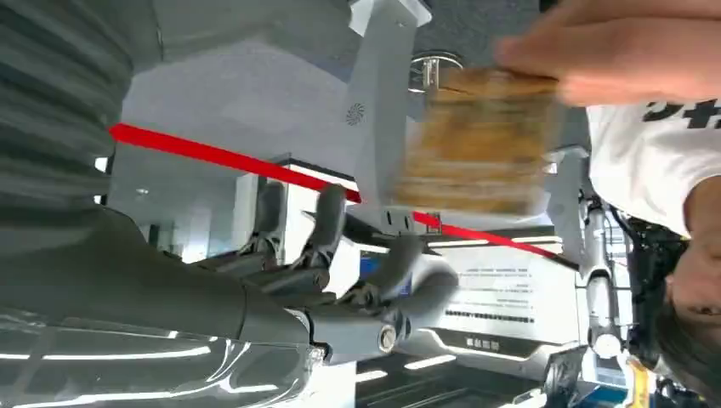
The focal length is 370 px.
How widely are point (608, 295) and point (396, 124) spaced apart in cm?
111.1

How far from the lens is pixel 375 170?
51.70 inches

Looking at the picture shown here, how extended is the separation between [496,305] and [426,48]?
645.9 cm

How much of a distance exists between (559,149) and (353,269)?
228.4 cm

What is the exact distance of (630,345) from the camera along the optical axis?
1.466 meters

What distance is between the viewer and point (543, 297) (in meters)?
6.905

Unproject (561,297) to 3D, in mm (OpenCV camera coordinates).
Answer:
(3728, 1674, 6788)

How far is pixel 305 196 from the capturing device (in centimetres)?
356.9

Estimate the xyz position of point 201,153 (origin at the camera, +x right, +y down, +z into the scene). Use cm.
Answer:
(-43.5, -14.7, 100.4)

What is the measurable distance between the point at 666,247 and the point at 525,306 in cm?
608.9

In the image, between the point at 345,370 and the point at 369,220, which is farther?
the point at 345,370

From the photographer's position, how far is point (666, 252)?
58.08 inches

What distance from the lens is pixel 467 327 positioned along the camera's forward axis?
7353mm

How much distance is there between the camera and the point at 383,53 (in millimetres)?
1424

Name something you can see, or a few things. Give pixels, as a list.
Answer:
- golden-brown card [480,140]

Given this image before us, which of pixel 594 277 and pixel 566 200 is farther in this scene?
pixel 566 200

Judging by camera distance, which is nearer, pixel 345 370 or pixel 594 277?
pixel 594 277

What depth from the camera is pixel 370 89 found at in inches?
54.84
